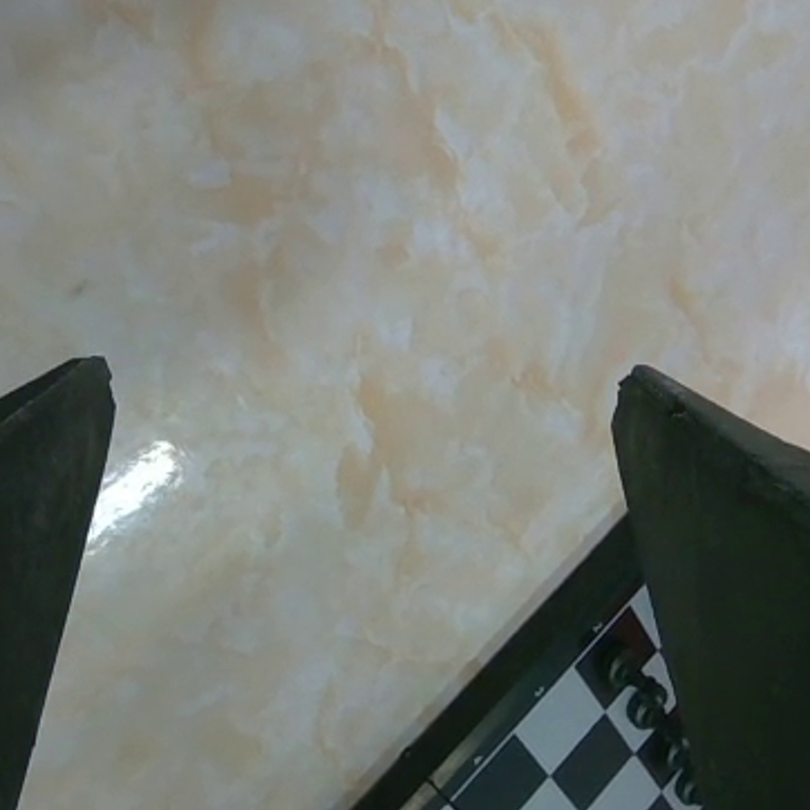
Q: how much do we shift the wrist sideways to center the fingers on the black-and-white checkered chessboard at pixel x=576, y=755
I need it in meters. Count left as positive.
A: -0.084
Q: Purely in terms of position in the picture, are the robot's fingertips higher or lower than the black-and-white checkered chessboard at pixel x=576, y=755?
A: higher
